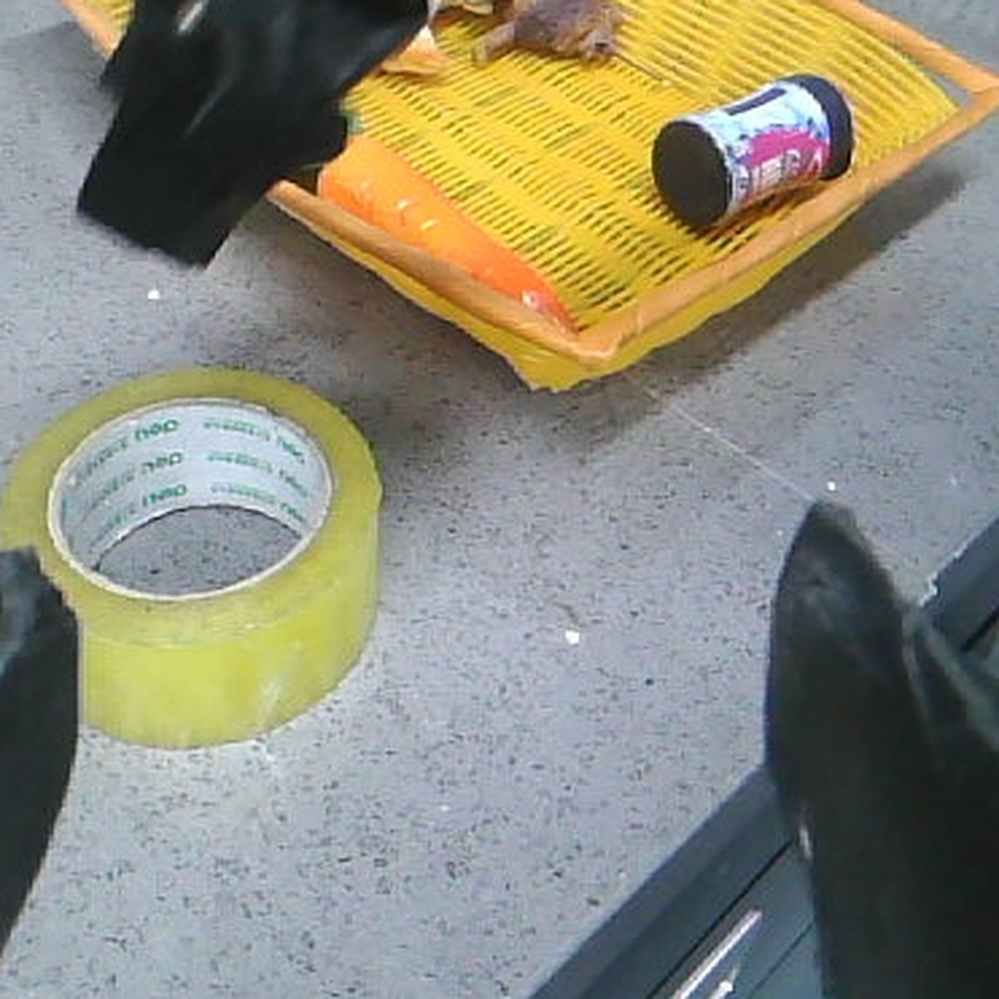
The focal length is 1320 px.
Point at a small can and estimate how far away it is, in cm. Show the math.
Location: (752, 146)
Opposite edges: (658, 188), (852, 115)
Size in pixels = √((852 − 658)² + (188 − 115)²) = 207 px
Actual size ≈ 8.9 cm
Distance from the camera = focal length × actual size / size in pixels = 1320 × 8.9 / 207 = 56.8 cm
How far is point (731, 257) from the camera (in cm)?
45.0
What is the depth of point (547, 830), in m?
0.36
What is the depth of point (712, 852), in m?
0.39
